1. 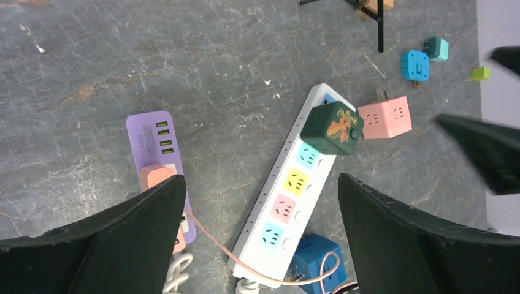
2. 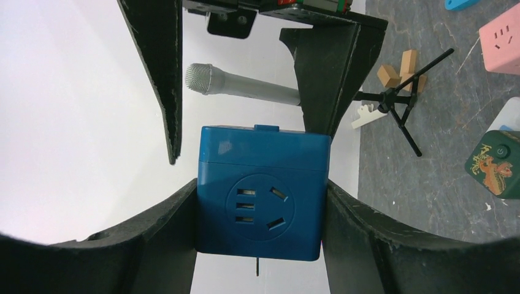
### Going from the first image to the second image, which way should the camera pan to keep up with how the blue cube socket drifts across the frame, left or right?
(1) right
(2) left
(2) left

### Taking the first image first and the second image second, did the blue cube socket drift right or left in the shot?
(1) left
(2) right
(1) left

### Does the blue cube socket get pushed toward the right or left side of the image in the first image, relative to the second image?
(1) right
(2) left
(1) right

